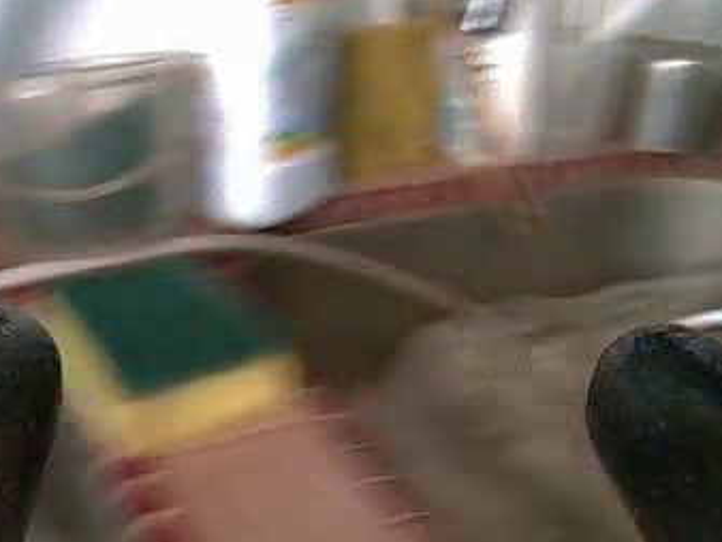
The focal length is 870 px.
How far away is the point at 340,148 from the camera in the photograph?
22.31 inches

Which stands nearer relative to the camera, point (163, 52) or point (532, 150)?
point (163, 52)

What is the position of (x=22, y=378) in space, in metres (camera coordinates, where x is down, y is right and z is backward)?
(0.011, -0.035, -0.086)

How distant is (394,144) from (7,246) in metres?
0.262

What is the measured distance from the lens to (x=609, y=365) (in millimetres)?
103

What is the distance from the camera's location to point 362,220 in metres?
0.520

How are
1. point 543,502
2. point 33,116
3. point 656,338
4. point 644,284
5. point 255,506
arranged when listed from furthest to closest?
1. point 644,284
2. point 543,502
3. point 33,116
4. point 255,506
5. point 656,338

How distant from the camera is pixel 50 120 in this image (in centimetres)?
39.0

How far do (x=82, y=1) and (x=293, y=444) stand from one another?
1.006 feet

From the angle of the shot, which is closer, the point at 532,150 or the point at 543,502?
the point at 543,502

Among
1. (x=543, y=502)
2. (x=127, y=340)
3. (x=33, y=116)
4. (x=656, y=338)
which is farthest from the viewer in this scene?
(x=543, y=502)

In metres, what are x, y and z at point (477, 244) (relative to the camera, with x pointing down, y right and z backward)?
(-0.017, 0.074, -0.568)

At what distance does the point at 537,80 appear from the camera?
0.576 m

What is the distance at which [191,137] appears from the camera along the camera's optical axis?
45.0cm

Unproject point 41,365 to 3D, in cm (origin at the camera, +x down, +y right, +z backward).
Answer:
(1.0, -3.5, -9.2)

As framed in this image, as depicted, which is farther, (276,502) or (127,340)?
(127,340)

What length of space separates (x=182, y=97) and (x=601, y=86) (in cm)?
30.9

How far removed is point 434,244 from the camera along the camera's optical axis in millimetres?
551

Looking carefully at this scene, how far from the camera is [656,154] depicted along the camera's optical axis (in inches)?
25.08

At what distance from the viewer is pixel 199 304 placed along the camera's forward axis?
13.46 inches

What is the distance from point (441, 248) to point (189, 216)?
0.559 ft

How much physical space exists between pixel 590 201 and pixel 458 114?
4.28 inches

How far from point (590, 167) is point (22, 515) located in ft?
1.868
